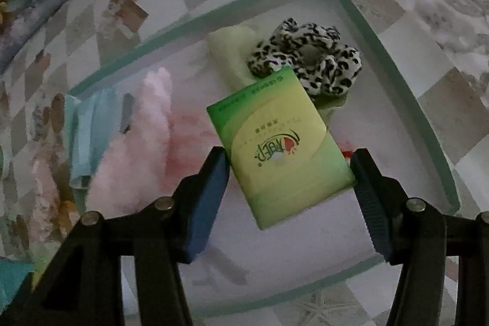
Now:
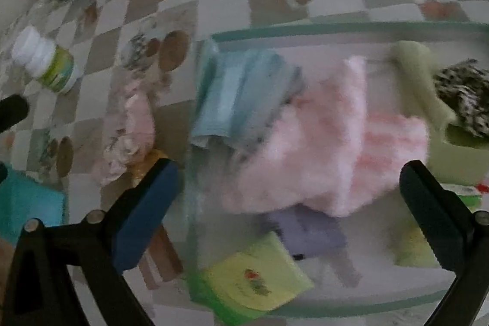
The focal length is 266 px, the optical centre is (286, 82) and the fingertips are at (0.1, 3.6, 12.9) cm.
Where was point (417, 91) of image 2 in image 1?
[228, 77]
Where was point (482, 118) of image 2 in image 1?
[306, 79]
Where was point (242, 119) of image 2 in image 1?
[97, 155]
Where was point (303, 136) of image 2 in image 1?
[127, 157]
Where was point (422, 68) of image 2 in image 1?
[229, 52]
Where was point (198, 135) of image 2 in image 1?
[73, 180]
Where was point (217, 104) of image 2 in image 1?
[78, 149]
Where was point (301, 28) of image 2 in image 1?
[129, 56]
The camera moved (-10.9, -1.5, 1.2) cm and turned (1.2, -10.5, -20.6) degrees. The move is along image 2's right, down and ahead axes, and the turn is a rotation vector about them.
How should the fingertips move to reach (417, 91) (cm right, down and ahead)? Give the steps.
Match in image 1: (228, 77)
Lens distortion: too large to triangulate
Estimated depth: about 19.6 cm
Right of the camera: about 10.6 cm
Down from the camera: about 0.7 cm
From the fingertips = (right, down, depth) - fingertips = (10.6, 0.7, 19.6) - (0.1, 3.6, 12.9) = (10.5, -2.9, 6.7) cm
Between the fingers? no
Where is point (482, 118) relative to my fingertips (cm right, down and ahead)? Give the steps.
Match in image 1: (306, 79)
Lens distortion: too large to triangulate
Estimated depth: about 16.7 cm
Right of the camera: about 15.5 cm
Down from the camera: about 2.9 cm
From the fingertips = (right, down, depth) - fingertips = (15.5, 2.9, 16.7) - (0.1, 3.6, 12.9) = (15.4, -0.7, 3.8) cm
Between the fingers? no
